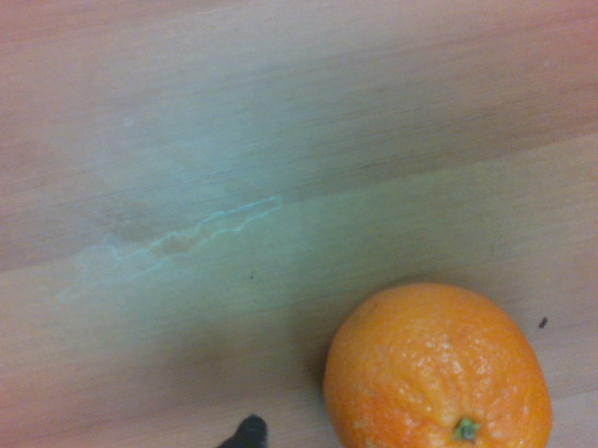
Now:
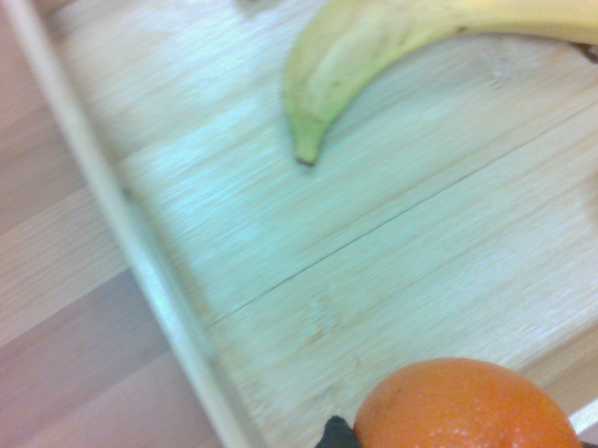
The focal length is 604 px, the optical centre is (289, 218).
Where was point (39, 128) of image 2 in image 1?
out of view
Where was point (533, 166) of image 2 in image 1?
out of view
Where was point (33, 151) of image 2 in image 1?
out of view
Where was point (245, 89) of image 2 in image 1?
out of view
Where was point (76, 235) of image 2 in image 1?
out of view
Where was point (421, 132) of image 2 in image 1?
out of view
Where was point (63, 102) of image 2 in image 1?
out of view
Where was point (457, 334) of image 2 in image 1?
out of view
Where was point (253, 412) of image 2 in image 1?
out of view
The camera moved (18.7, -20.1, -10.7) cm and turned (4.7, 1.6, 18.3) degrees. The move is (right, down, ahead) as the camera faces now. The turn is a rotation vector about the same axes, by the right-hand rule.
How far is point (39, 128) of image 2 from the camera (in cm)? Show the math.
Same point in image 1: out of view, so can't triangulate
Depth ≈ 27.2 cm
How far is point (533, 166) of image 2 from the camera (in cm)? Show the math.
Same point in image 1: out of view, so can't triangulate
Depth ≈ 26.8 cm
